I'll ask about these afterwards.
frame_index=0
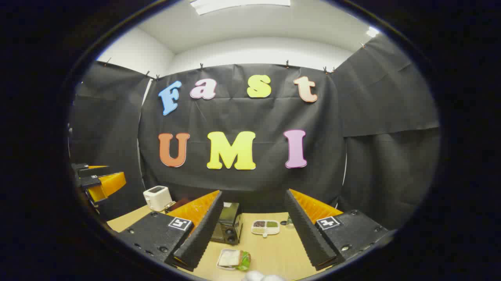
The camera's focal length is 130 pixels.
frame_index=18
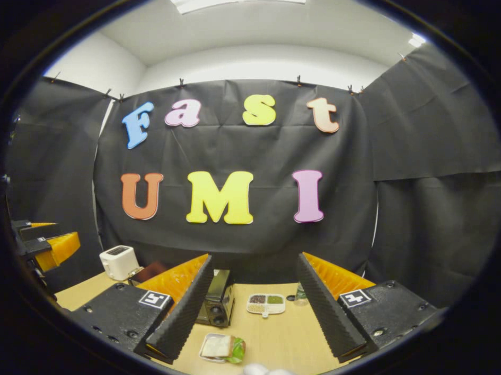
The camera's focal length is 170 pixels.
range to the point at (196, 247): 760 millimeters
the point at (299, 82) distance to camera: 894 millimeters
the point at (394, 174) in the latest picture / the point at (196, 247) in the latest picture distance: 1070 millimeters
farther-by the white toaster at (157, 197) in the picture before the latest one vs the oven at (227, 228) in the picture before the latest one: 188 millimeters
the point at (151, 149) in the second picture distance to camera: 811 millimeters
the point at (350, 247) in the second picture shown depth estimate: 731 millimeters
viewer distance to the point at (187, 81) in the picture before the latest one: 856 millimeters
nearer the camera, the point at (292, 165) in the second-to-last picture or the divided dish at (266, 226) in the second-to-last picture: The divided dish at (266, 226) in the second-to-last picture
